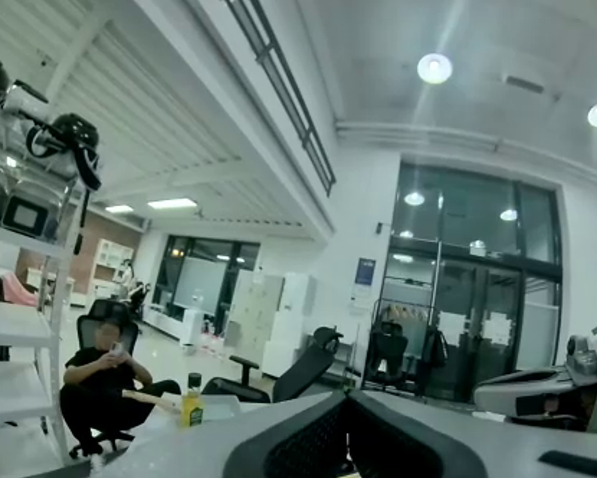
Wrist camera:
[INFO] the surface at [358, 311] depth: 10.7 feet.
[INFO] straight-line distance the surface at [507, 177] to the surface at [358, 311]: 13.6 feet.
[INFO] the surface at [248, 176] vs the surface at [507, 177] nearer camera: The surface at [248, 176].
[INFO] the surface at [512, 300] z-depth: 8.3 feet.
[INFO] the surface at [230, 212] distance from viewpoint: 14.5 feet.
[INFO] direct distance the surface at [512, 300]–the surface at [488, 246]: 3.5 feet.
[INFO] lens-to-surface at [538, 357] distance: 6.4 feet.
